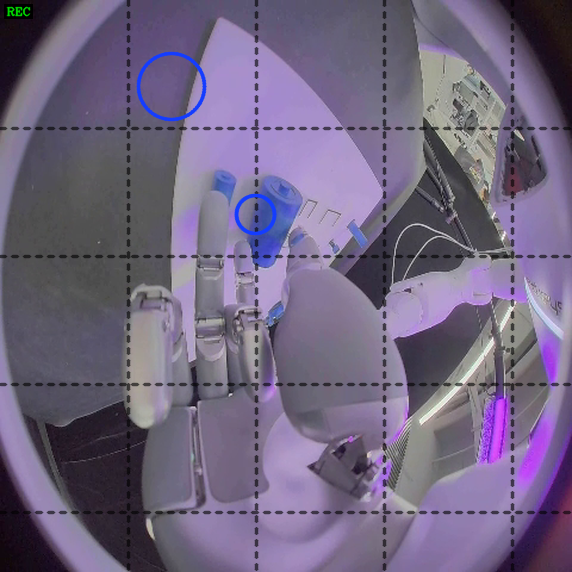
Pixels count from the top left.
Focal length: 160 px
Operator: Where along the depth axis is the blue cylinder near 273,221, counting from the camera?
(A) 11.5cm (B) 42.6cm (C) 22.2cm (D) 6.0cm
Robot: A
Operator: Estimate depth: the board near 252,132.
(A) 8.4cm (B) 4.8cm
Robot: A
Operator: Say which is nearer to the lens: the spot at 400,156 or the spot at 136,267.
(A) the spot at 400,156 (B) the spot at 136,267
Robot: B
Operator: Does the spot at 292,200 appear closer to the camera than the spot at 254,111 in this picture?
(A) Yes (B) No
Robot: B
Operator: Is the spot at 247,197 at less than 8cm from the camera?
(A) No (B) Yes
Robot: A
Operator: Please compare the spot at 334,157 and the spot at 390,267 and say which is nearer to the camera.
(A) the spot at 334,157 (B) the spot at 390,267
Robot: A
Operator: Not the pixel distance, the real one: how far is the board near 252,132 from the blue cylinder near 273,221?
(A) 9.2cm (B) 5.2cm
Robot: B
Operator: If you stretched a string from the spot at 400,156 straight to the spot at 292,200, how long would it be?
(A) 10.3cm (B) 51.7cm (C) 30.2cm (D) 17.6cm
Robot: C
